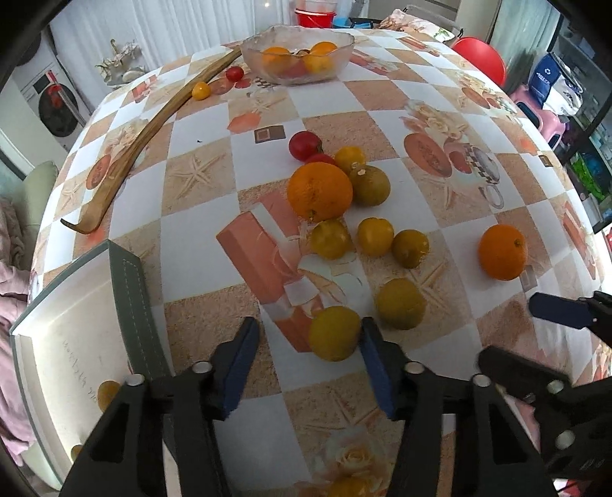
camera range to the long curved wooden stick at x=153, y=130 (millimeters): 185
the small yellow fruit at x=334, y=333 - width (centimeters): 2.4
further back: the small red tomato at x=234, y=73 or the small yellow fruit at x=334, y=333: small red tomato
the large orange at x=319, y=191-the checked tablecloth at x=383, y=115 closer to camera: large orange
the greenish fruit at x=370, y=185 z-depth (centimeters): 13.1
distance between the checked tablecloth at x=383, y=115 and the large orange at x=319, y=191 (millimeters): 138
